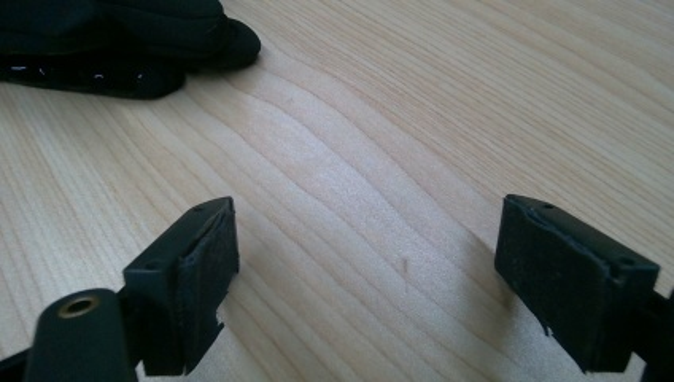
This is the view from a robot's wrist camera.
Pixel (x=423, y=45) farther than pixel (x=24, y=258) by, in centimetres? By about 4.6 cm.
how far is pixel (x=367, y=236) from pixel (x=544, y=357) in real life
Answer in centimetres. Estimated: 5.7 cm.
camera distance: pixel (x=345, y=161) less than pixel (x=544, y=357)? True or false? false
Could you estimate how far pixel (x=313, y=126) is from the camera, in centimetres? It's 12.8 cm away.
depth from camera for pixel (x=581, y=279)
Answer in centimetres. Pixel (x=581, y=279) sits about 6.2 cm away.
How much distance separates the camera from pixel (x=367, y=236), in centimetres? The depth is 10.8 cm.
